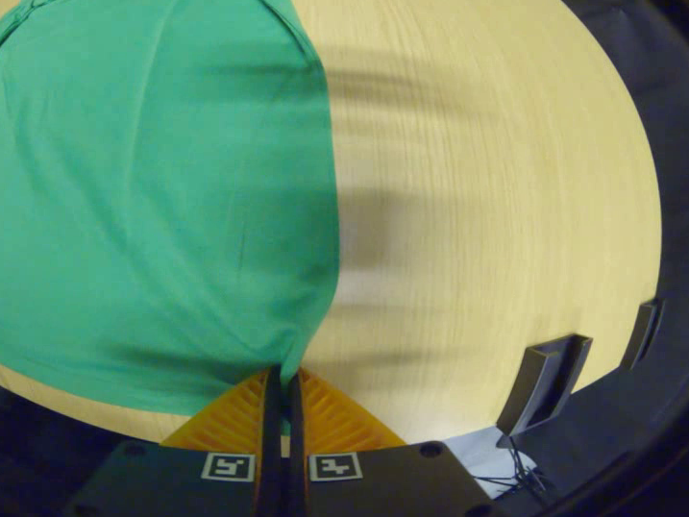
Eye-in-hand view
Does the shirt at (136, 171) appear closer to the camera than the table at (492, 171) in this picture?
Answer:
yes
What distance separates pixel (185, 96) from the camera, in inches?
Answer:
4.3 in
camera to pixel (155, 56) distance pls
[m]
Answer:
0.102 m
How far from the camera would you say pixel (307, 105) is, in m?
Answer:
0.121 m
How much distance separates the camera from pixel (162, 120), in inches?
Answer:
4.2 in
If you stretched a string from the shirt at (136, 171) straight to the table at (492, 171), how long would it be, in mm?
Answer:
172 mm
